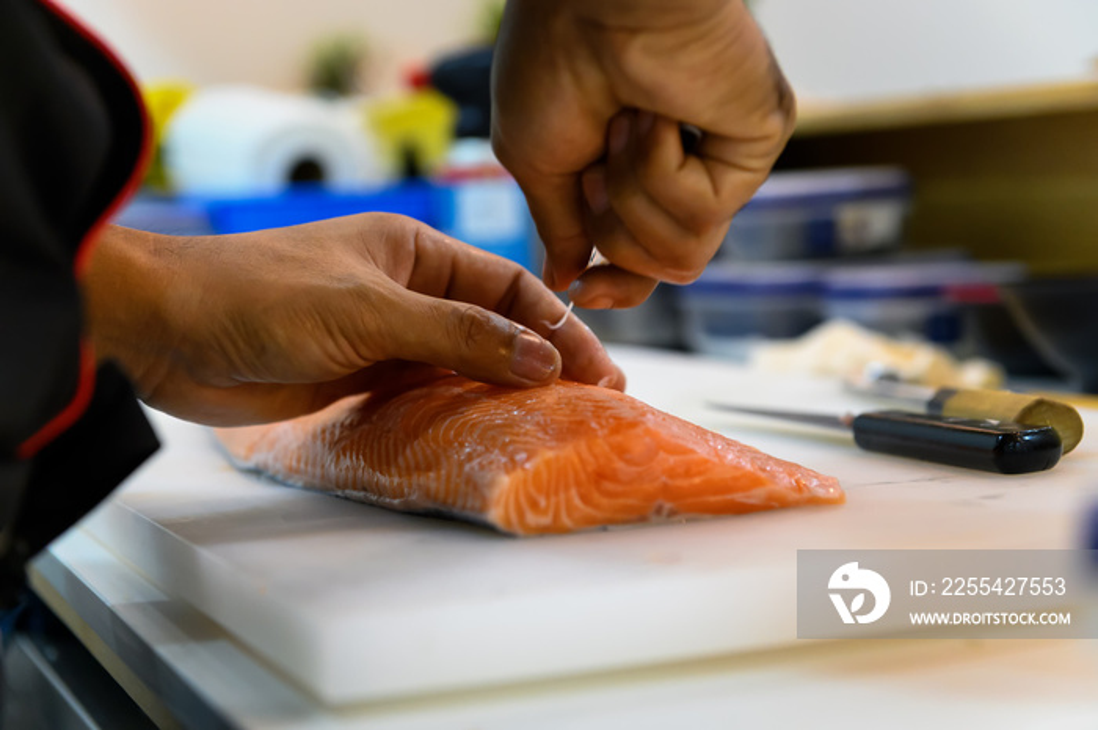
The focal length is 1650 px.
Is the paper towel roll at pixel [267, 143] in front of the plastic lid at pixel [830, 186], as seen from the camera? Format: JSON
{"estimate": false}
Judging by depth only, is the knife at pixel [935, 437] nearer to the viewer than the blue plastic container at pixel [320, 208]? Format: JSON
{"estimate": true}
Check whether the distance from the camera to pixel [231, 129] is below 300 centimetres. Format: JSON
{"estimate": true}
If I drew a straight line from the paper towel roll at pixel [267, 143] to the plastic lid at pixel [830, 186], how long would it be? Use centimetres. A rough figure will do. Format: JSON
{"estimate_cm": 57}
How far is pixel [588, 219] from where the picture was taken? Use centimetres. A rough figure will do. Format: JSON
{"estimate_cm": 83}
